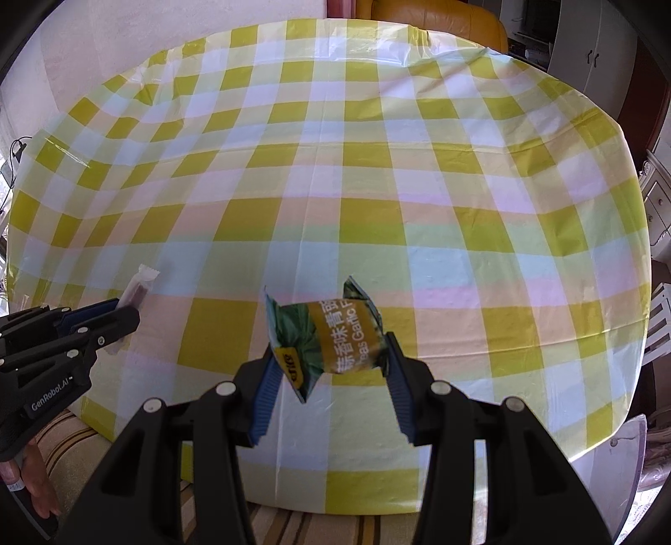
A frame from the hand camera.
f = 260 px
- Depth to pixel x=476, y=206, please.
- Roughly 233 mm.
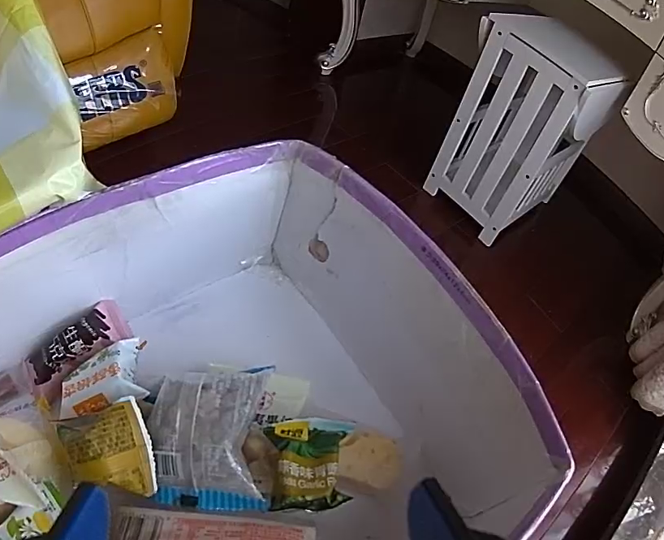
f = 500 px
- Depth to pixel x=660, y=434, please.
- Roughly 869 mm.
